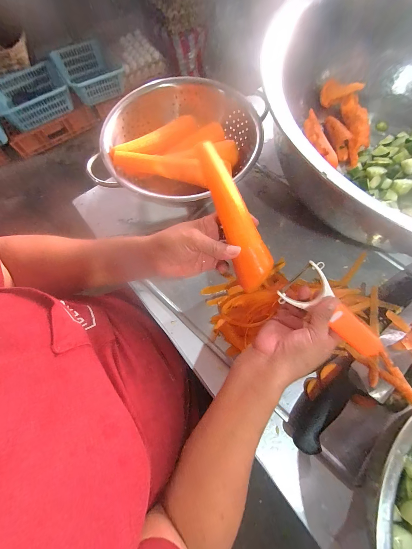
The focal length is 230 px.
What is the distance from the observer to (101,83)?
1.281 m

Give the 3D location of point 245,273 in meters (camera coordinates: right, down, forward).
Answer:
(0.047, -0.001, 0.269)

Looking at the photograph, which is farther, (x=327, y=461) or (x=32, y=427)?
(x=327, y=461)

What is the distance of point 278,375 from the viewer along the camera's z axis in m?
0.239

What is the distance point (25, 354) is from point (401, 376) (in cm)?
44.7

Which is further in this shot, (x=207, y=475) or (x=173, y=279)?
(x=173, y=279)

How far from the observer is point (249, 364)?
0.839 feet

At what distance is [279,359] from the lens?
0.244 m

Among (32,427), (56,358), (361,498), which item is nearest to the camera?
(32,427)

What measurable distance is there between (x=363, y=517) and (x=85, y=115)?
1926 mm

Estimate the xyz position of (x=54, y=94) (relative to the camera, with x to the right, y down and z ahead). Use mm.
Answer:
(-819, -977, 1232)

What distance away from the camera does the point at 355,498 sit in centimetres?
30.0

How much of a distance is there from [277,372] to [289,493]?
0.626 feet

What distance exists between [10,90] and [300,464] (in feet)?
6.990

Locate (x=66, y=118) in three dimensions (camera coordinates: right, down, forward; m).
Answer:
(-0.829, -0.925, 1.346)

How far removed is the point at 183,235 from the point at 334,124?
17.67 inches

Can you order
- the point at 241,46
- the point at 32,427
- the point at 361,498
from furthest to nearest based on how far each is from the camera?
1. the point at 241,46
2. the point at 361,498
3. the point at 32,427

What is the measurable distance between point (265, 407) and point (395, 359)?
0.234 m

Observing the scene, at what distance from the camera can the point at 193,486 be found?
233 millimetres

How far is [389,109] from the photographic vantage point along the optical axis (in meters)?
0.515

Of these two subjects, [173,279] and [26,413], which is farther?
[173,279]

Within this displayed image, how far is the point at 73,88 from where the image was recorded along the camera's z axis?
1.287m

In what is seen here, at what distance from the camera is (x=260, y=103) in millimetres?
412
